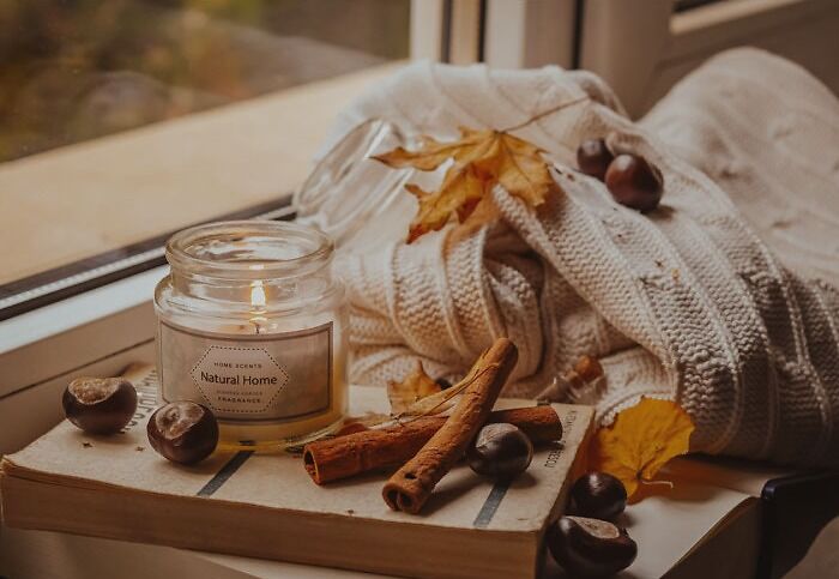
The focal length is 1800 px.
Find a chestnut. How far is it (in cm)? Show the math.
Location: (100, 404)
Edge pixels: (61, 403), (136, 404)
Apparent size = sqrt((136 - 61)^2 + (404 - 403)^2) = 75 px
Physical size ≈ 3.0 cm
Depth = focal length * physical size / apparent size = 1800 * 3.0 / 75 = 72.0 cm
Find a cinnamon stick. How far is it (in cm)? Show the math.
Location: (409, 442)
Edge pixels: (303, 462), (557, 416)
Apparent size = sqrt((557 - 303)^2 + (462 - 416)^2) = 258 px
Physical size ≈ 10.1 cm
Depth = focal length * physical size / apparent size = 1800 * 10.1 / 258 = 70.5 cm
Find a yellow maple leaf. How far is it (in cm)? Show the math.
Location: (472, 174)
Edge pixels: (408, 186), (544, 162)
Apparent size = sqrt((544 - 408)^2 + (186 - 162)^2) = 138 px
Physical size ≈ 6.3 cm
Depth = focal length * physical size / apparent size = 1800 * 6.3 / 138 = 82.2 cm
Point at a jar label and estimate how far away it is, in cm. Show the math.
Location: (249, 372)
Edge pixels: (161, 366), (331, 378)
Apparent size = sqrt((331 - 161)^2 + (378 - 366)^2) = 170 px
Physical size ≈ 6.8 cm
Depth = focal length * physical size / apparent size = 1800 * 6.8 / 170 = 72.0 cm
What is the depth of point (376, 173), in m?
0.859
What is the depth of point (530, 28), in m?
1.025
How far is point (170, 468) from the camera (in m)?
0.703
